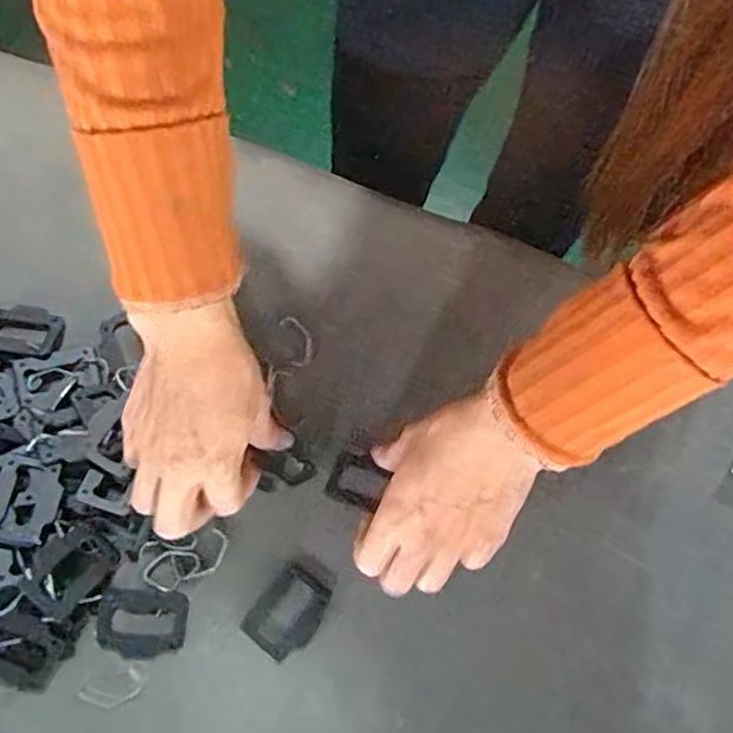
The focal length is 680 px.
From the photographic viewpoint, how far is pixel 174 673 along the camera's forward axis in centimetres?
40.8

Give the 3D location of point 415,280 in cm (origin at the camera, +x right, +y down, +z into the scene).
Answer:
(3.3, -5.9, 46.2)

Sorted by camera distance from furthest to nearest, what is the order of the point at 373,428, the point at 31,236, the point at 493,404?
the point at 31,236 > the point at 373,428 > the point at 493,404

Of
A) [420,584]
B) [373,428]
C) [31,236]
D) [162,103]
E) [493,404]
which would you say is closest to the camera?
[162,103]

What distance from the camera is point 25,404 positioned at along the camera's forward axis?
0.43 metres

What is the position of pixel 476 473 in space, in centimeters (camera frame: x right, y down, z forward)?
(5.4, 5.2, 33.4)

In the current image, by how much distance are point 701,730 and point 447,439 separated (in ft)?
0.78

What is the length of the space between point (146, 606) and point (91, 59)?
0.31m

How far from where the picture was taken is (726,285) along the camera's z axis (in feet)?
0.81

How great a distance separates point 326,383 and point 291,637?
15.8 cm

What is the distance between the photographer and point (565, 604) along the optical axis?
41.0 cm

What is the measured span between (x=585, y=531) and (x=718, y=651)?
10.0cm

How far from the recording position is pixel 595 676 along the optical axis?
40.5cm

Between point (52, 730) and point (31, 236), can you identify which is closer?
point (52, 730)

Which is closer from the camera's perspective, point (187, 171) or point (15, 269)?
point (187, 171)

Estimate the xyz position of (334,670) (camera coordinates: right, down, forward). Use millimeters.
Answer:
(-19, 182, 408)

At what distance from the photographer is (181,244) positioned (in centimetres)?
30.1

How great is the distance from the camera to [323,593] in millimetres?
416

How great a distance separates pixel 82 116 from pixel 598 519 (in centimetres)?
35.6

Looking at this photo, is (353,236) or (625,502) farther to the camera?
(353,236)

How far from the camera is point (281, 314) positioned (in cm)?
45.2

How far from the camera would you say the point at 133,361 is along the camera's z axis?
44.4 cm

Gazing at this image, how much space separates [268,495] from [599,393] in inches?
8.73
